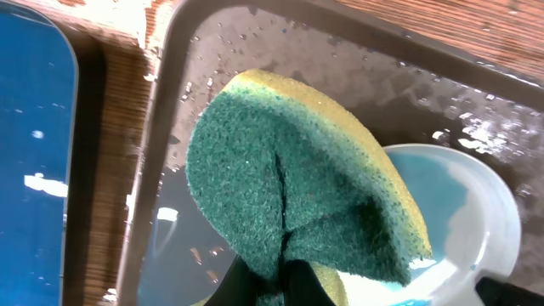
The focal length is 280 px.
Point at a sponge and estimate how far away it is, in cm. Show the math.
Pixel: (299, 191)
Opposite edges: (240, 254), (371, 134)
Apparent span = sqrt((371 - 240)**2 + (254 - 134)**2) = 178 px
True span ~ 5.2 cm
Distance = focal length * true span / apparent span = 280 * 5.2 / 178 = 8.2 cm
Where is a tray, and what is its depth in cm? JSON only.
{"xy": [426, 93], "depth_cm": 18.5}
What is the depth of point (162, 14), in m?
0.167
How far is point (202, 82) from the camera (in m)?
0.178
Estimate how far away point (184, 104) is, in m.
0.182
